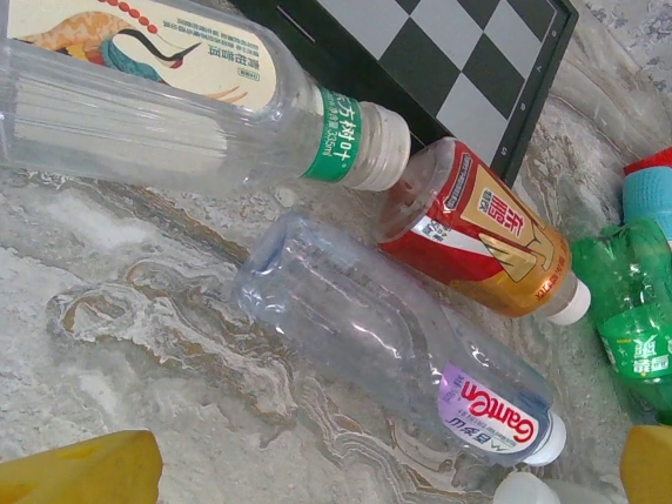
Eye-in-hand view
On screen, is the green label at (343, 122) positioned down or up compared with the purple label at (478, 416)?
up
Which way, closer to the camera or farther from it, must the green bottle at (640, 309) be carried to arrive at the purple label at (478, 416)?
closer
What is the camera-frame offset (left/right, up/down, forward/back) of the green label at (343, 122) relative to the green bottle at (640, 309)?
left: 18.5 centimeters; up: 8.6 centimeters; back: 10.4 centimeters
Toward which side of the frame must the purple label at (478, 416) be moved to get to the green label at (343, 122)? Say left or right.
left
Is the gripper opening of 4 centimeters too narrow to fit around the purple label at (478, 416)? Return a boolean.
false
